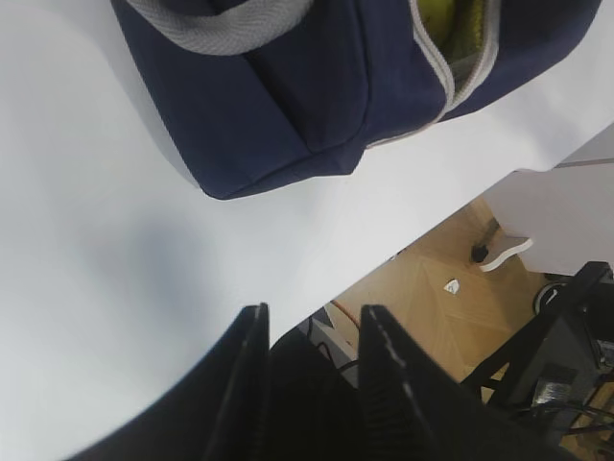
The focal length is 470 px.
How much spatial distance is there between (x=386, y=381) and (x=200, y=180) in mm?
229

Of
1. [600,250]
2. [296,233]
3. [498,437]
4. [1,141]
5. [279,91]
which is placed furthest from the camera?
[600,250]

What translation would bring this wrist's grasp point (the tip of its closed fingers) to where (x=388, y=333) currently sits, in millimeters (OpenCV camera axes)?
(15, -7, -21)

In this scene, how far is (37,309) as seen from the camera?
0.29 m

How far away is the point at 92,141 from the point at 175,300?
11.7cm

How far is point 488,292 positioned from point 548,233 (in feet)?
0.74

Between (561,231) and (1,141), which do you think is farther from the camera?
(561,231)

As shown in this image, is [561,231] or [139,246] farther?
[561,231]

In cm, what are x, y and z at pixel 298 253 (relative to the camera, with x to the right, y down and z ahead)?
(-0.7, 3.1, 37.7)

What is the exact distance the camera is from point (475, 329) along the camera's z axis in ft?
4.28

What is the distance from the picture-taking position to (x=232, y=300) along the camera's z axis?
34.9cm

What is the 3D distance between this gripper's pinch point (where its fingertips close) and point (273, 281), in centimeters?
24.8

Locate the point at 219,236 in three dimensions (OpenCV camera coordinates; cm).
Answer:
(-6.4, 1.6, 34.3)

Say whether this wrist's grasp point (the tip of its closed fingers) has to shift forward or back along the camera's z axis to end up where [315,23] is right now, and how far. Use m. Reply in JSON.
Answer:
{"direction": "forward", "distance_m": 0.044}

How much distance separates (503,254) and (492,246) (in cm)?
4.8

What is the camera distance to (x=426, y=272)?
3.973 feet

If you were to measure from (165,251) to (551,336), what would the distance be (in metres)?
0.43

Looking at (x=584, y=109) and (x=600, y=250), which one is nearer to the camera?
(x=584, y=109)

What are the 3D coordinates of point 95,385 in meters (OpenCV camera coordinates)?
(-0.135, 0.109, 0.304)

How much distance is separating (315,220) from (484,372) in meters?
0.30

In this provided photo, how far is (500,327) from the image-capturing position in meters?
1.35

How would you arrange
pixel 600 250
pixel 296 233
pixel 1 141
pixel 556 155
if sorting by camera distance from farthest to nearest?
pixel 600 250 → pixel 556 155 → pixel 296 233 → pixel 1 141

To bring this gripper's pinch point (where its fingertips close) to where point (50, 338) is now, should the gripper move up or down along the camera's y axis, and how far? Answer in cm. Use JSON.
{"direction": "down", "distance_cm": 4.4}

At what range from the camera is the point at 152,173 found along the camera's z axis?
319mm

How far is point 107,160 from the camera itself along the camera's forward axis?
0.31 meters

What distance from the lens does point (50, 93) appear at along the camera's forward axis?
0.949ft

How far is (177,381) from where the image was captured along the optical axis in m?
0.33
